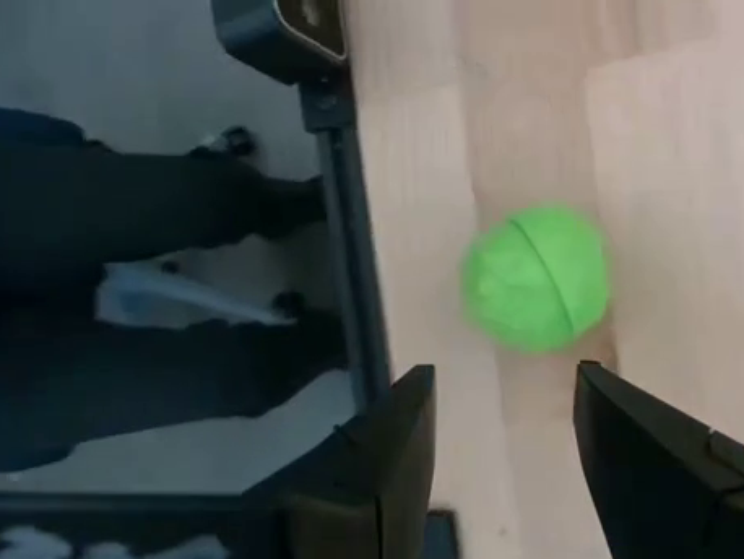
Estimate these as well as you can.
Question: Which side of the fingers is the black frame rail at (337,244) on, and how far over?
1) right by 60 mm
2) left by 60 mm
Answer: 2) left by 60 mm

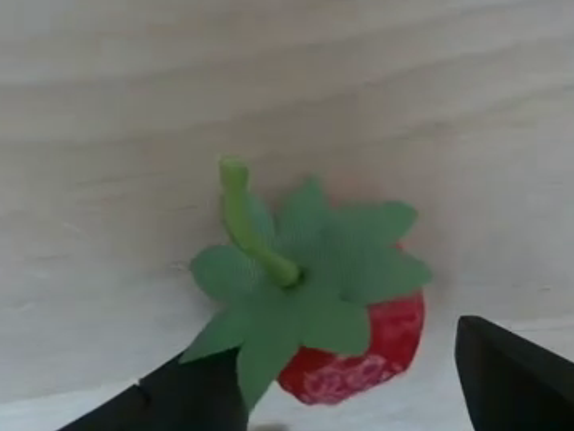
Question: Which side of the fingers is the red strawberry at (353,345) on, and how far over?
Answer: left by 4 mm

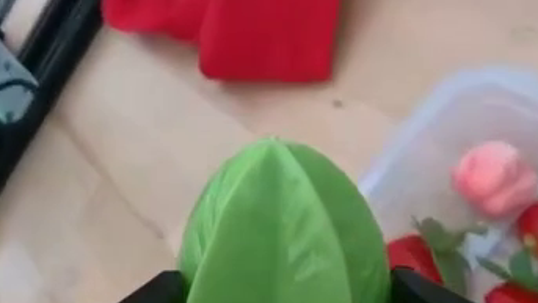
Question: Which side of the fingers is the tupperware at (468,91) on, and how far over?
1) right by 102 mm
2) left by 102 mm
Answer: 1) right by 102 mm

